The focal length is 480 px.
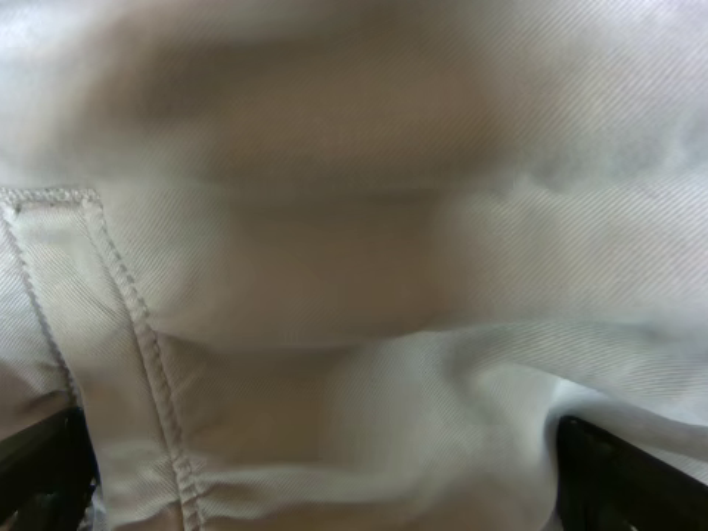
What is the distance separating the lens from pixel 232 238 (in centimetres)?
8.1

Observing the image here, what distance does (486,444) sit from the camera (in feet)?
0.299

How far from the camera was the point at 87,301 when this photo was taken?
0.268 feet

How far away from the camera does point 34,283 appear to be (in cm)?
8.1

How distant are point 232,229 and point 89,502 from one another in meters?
0.064

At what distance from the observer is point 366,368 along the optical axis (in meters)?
0.086

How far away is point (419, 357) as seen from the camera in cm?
8.6

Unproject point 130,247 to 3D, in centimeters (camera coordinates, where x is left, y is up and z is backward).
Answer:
(3.8, 0.3, -8.0)

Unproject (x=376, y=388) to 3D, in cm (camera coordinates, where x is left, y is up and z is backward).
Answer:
(-0.4, -2.2, -8.7)

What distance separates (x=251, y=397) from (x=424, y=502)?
0.039m

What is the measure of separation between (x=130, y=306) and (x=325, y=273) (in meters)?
0.035

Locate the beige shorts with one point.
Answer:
[339, 266]

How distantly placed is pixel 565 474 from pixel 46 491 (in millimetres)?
93

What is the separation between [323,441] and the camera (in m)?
0.088

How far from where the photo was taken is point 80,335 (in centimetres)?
8.3
